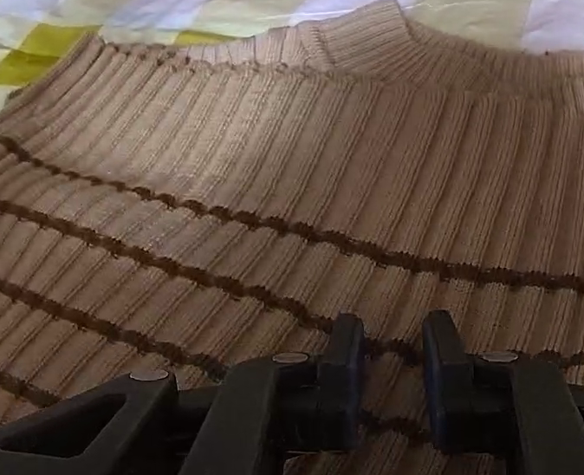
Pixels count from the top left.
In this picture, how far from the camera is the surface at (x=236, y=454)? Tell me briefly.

Depth: 73 mm.

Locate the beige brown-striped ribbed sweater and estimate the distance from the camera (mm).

(x=392, y=198), 199 mm

